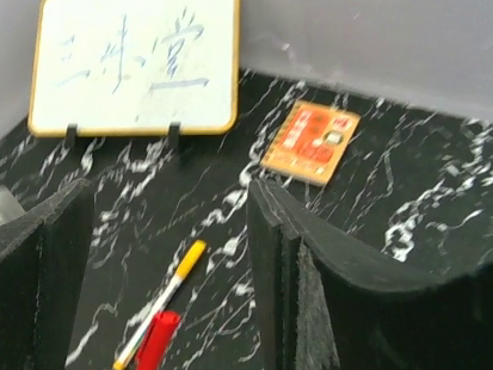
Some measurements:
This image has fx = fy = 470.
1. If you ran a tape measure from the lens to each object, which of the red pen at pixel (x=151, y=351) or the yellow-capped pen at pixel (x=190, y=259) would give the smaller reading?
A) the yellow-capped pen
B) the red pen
B
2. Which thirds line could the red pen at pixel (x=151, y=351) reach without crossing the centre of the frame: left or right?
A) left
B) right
A
